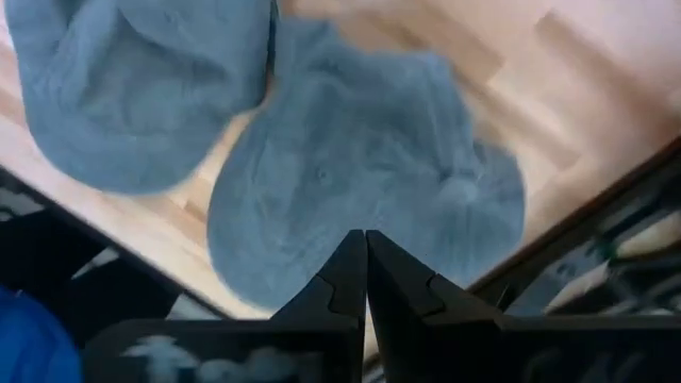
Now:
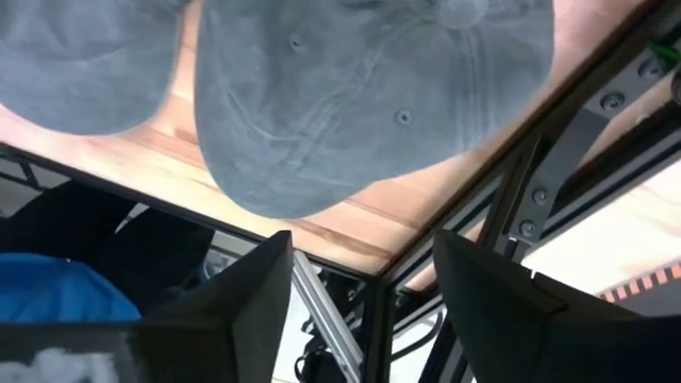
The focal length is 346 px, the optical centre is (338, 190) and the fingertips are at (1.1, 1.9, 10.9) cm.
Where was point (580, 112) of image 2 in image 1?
[542, 273]
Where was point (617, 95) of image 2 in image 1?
[571, 266]
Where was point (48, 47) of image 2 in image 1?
[112, 122]
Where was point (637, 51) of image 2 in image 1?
[584, 239]
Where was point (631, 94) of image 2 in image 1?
[581, 268]
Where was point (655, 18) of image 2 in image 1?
[596, 219]
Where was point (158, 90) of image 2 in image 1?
[185, 170]
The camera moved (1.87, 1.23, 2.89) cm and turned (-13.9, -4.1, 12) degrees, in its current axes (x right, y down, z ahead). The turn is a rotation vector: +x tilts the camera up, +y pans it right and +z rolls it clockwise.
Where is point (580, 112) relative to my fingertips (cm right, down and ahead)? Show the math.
Match in image 1: (542, 273)
Lens distortion: small, but the parallax is too slight for a reliable depth
Depth by eye ≈ 16.7 cm
Right of the camera ≈ 11.8 cm
Down from the camera ≈ -3.9 cm
Offset = (right, down, depth) - fingertips = (11.8, -3.9, 16.7) - (1.1, 1.9, 10.9) = (10.7, -5.8, 5.8) cm
Between the fingers? no
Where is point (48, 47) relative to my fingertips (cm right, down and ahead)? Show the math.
Match in image 1: (112, 122)
Lens distortion: small
Without the rotation = (112, 122) rotated by (13.9, 4.1, -12) degrees = (115, 83)
Parallax in x = 115 - 48 = 67 px
Pixels from centre = 115 - 338 = -223 px
Depth = (focal length · move right - pixels from centre · move ahead) / parallax = (346 · 1.87 - (-223) · 2.89) / 67 = (647.02 - (-644.47)) / 67 = 1291.49 / 67 = 19.3 cm
Right of the camera ≈ -16.4 cm
Down from the camera ≈ -8.1 cm
Offset = (right, down, depth) - fingertips = (-16.4, -8.1, 19.3) - (1.1, 1.9, 10.9) = (-17.5, -10.0, 8.4) cm
Between the fingers? no
